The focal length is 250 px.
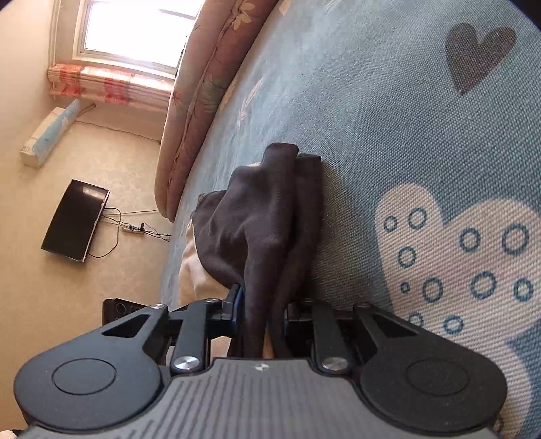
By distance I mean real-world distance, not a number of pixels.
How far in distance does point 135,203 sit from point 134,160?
0.54 meters

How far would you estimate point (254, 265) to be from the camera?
126 mm

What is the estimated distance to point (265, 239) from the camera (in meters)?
0.13

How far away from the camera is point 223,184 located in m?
0.45

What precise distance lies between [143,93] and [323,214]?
9.410ft

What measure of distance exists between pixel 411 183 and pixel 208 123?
3.508ft

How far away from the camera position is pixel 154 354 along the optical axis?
0.219ft

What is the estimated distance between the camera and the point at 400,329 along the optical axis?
72 millimetres

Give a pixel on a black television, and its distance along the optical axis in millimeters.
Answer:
(74,223), 1711 millimeters

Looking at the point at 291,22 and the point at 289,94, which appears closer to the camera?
the point at 289,94

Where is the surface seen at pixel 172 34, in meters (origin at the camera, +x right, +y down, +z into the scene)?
(-0.920, -2.040, 1.893)

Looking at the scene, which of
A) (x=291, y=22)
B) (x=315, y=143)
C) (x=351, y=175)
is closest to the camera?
(x=351, y=175)

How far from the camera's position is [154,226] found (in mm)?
2173

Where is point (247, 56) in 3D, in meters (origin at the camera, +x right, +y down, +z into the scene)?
(-0.043, -0.563, 0.668)

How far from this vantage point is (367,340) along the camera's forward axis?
0.07 m

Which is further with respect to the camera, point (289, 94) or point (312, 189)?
point (289, 94)

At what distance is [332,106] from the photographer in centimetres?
16.2

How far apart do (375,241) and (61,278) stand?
7.355 feet
